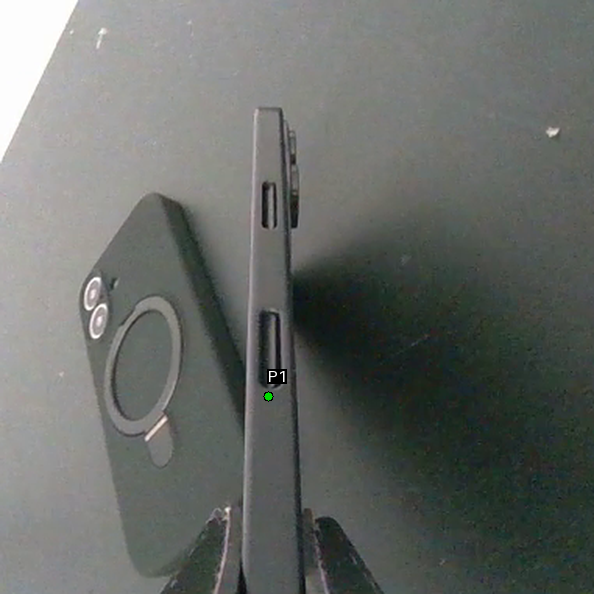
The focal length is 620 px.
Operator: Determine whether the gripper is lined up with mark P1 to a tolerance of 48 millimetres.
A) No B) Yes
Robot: B
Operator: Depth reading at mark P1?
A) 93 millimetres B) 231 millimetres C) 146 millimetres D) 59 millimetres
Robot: A
